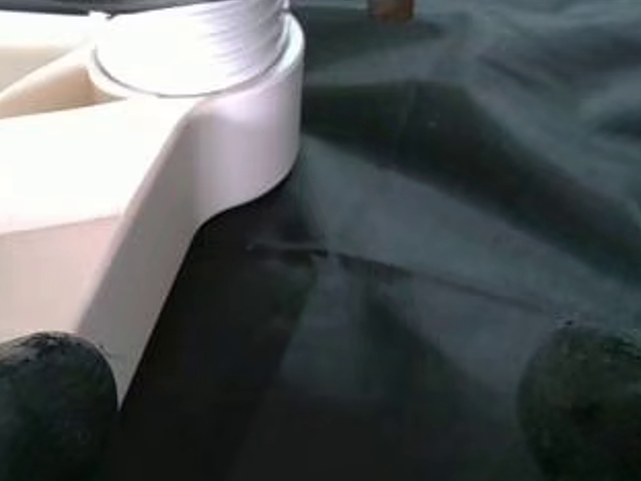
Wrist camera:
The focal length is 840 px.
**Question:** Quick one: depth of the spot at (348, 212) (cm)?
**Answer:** 23.5 centimeters.

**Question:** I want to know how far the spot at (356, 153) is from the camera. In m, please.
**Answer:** 0.255 meters.

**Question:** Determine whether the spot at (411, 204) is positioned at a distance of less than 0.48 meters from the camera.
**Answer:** Yes.

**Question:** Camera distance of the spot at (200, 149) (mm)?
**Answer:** 209 millimeters.

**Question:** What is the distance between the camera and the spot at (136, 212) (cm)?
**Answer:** 18.0 centimeters.

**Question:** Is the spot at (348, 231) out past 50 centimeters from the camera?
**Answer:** No.

